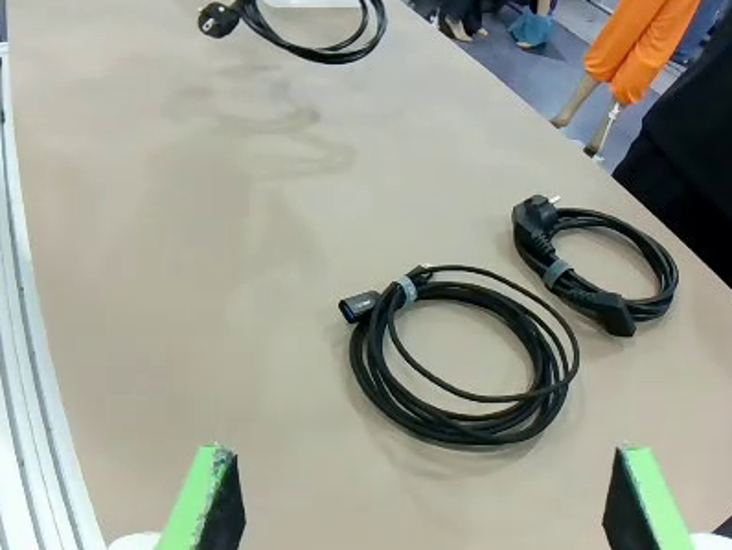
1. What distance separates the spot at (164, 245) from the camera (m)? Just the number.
0.485
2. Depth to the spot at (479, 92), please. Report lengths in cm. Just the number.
80.1
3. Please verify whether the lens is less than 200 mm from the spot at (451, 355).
No
